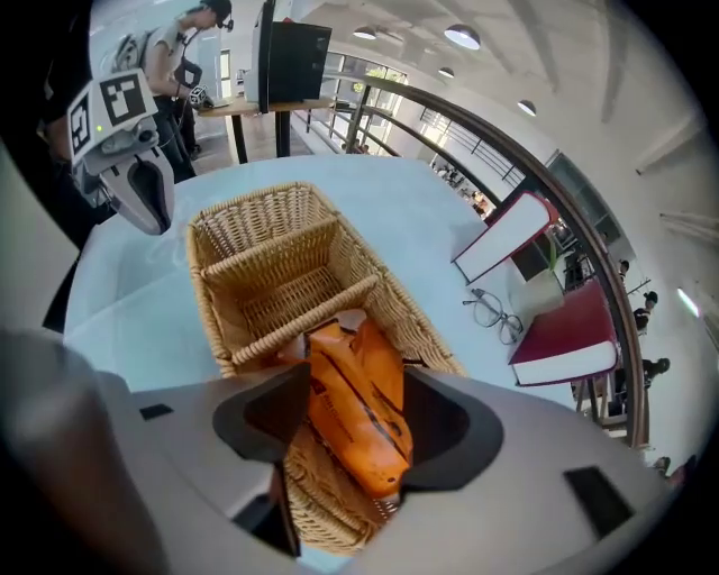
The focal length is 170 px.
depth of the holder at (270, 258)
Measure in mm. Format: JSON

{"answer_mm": 136}

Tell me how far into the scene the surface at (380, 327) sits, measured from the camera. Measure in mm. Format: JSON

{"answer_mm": 169}

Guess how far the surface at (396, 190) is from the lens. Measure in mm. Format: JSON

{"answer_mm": 367}

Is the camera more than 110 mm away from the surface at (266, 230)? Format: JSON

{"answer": true}

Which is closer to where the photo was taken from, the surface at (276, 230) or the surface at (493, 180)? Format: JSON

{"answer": "surface at (276, 230)"}

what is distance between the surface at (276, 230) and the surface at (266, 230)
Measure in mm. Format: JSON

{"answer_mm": 12}

